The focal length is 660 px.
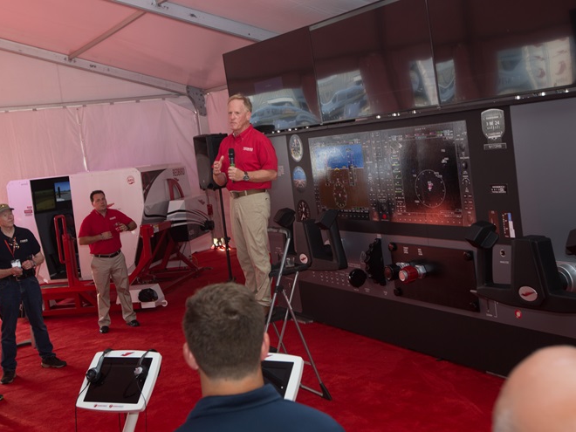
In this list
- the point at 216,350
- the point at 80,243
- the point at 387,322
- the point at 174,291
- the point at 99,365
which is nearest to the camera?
the point at 216,350

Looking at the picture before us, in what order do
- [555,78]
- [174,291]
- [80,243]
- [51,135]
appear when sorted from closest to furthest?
[555,78] → [80,243] → [174,291] → [51,135]

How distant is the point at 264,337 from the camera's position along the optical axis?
1963 mm

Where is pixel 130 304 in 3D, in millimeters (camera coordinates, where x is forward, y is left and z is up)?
(8105, 1934, -1082)

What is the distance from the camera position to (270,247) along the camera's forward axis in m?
7.49

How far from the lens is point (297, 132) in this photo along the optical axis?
6.55 metres

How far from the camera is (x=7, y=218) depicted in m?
6.41

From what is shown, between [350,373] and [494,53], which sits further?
[350,373]

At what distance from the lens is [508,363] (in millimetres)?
4737

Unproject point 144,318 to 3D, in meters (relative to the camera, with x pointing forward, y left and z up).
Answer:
(8.31, 1.81, -1.29)

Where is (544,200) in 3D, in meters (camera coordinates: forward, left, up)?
(4.24, -1.66, 0.10)

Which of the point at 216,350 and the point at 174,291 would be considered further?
the point at 174,291

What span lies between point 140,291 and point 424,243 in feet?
15.1

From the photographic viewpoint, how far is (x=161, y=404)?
17.2 ft

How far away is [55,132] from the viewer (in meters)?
11.7

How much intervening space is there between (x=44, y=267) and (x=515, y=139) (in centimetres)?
780

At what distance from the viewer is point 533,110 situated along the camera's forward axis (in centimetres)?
420

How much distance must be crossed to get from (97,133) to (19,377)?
20.9ft

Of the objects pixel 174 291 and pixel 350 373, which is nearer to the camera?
pixel 350 373

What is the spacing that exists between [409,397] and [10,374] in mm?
3899

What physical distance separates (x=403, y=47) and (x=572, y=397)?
459 cm

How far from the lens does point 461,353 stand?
5.17m

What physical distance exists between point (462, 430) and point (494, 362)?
87 cm
